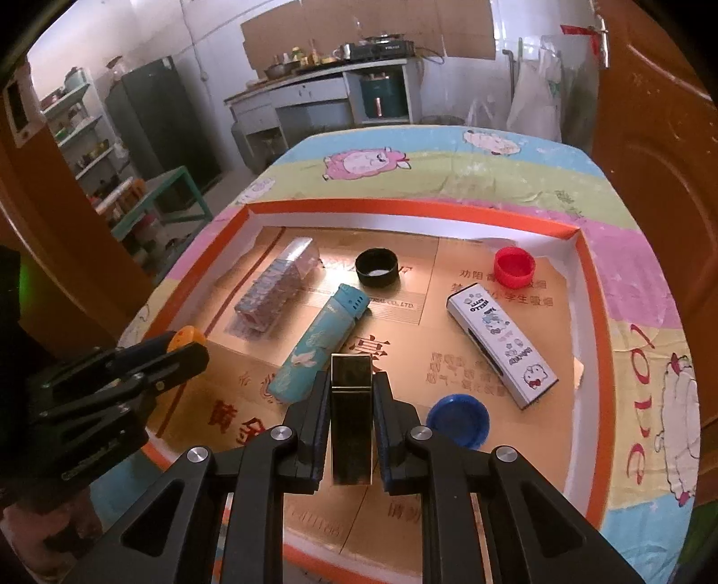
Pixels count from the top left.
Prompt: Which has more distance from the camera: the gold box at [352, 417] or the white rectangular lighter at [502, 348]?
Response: the white rectangular lighter

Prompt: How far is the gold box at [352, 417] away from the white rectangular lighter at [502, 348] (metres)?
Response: about 0.088 m

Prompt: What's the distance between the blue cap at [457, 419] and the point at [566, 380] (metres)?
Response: about 0.074 m

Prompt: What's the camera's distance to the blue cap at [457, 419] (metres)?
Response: about 0.118 m

